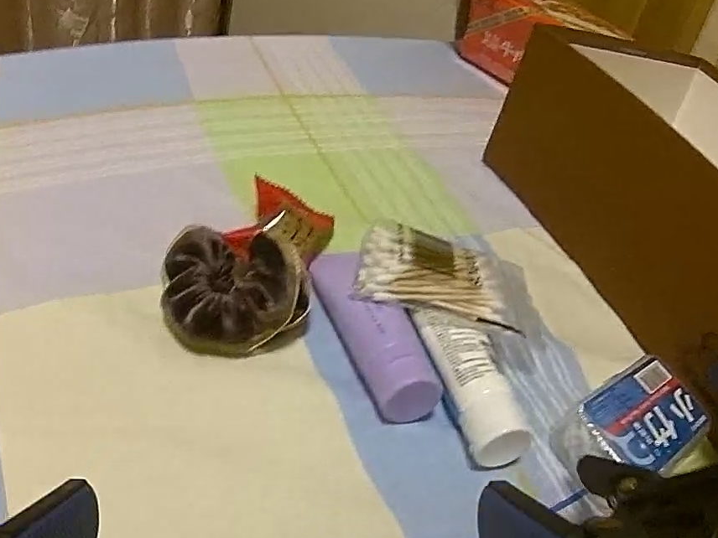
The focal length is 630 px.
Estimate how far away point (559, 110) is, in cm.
36.1
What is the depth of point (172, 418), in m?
0.257
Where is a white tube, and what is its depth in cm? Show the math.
Location: (480, 401)
Opposite edges: (445, 392), (500, 371)
Size in the image = √((500 − 445)² + (392 − 371)²) = 59 px
Physical size ≈ 2.7 cm
Depth = focal length × physical size / size in the image = 630 × 2.7 / 59 = 28.8 cm
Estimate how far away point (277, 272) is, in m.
0.270
